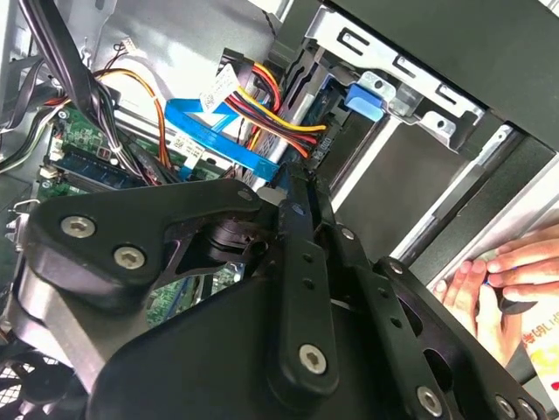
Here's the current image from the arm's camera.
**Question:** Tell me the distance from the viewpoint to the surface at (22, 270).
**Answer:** 6.7 cm.

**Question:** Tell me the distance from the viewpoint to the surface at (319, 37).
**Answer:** 12.6 cm.

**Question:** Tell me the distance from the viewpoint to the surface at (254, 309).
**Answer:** 7.7 cm.

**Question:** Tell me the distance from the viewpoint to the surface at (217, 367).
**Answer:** 6.1 cm.

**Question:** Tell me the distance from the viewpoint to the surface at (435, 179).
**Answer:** 19.0 cm.

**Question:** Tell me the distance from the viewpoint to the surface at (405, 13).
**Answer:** 12.0 cm.

